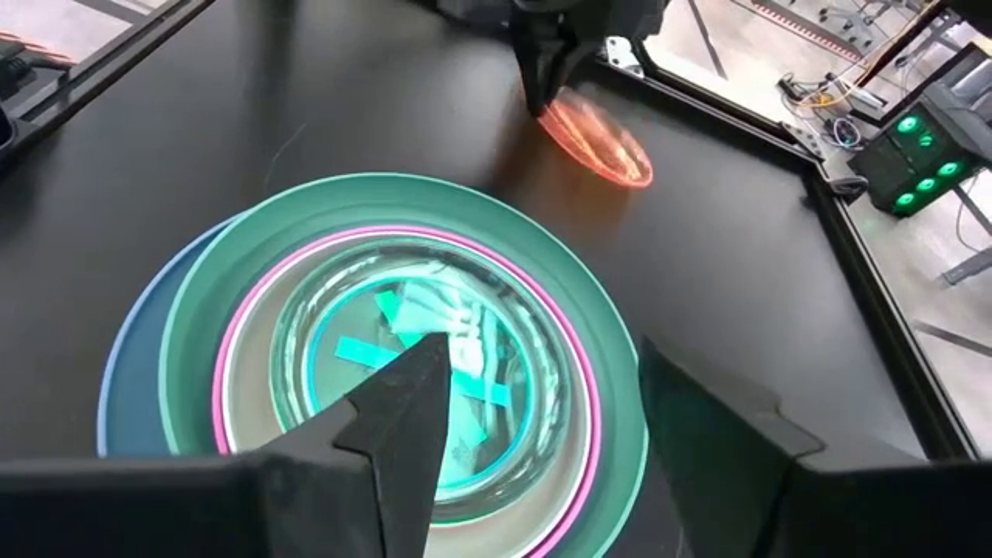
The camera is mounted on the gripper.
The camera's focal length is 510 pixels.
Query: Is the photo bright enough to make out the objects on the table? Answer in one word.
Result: Yes
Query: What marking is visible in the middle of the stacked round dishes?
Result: A teal cross shape
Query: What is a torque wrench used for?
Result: Tightening fasteners to a set torque
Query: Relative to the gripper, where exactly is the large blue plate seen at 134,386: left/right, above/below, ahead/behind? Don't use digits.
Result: Eighteen centimetres left, seven centimetres down, ten centimetres forward.
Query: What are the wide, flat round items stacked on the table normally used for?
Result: Serving or holding food
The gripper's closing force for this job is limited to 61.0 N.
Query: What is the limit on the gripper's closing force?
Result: The gripper's closing force is limited to 61.0 N.
